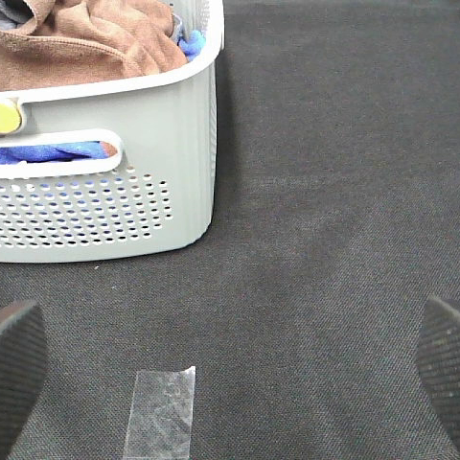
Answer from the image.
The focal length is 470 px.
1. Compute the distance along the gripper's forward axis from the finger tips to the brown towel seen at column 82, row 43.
~13.7 inches
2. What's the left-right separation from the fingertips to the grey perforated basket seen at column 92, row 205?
Left 4.0 inches
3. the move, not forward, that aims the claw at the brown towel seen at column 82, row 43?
Left 5.1 inches, then up 2.4 inches
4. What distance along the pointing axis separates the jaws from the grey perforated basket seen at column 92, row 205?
~9.2 inches
